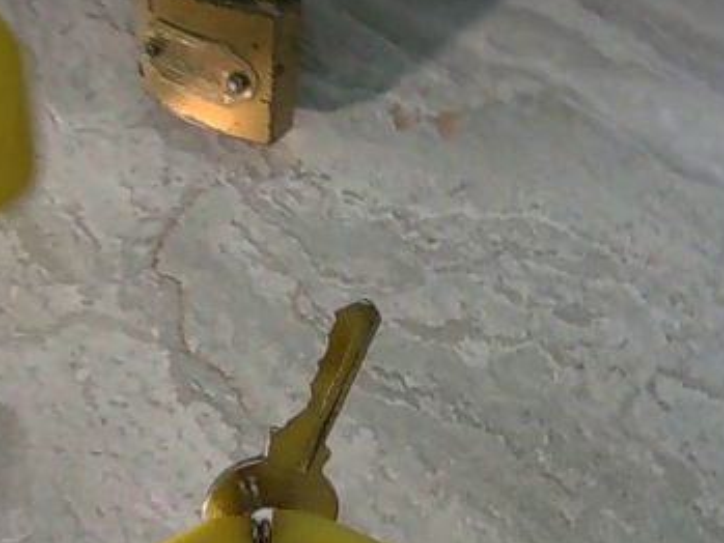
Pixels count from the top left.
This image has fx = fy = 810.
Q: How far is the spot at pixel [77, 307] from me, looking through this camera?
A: ~15.2 cm
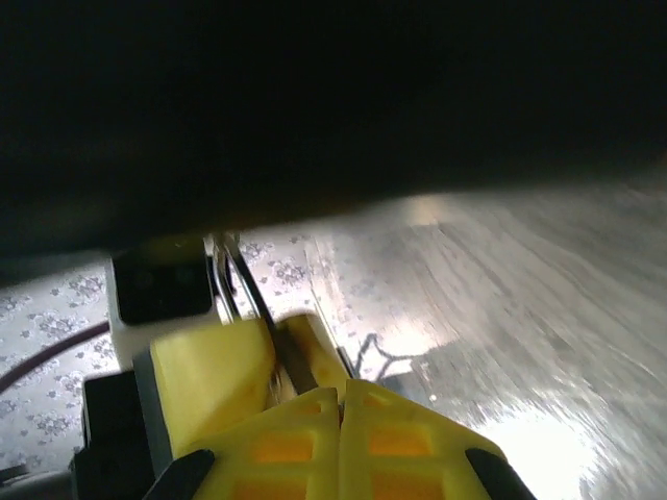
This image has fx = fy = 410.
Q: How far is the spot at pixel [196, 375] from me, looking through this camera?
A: ~11.0 cm
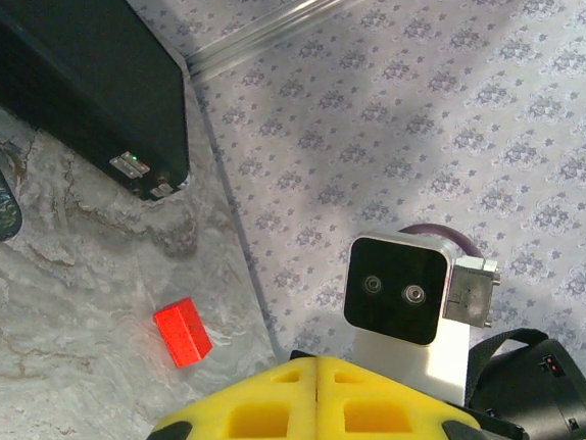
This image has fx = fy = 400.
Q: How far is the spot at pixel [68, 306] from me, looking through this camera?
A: ~31.2 cm
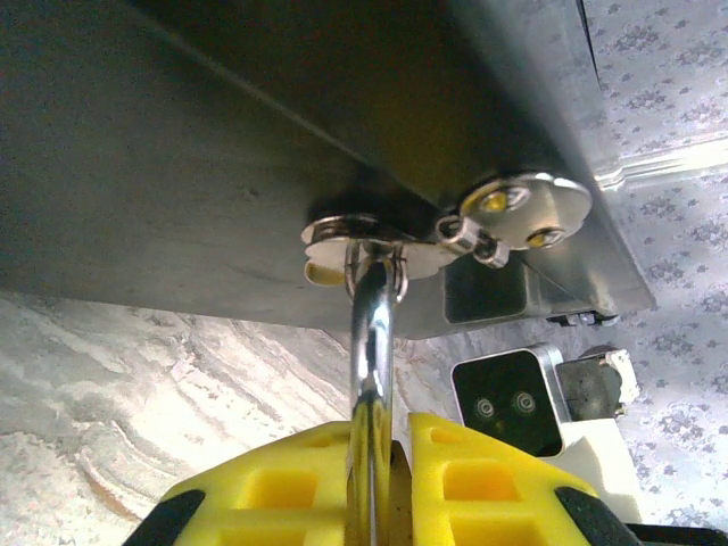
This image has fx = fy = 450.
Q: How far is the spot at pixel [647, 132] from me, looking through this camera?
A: ~70.4 cm
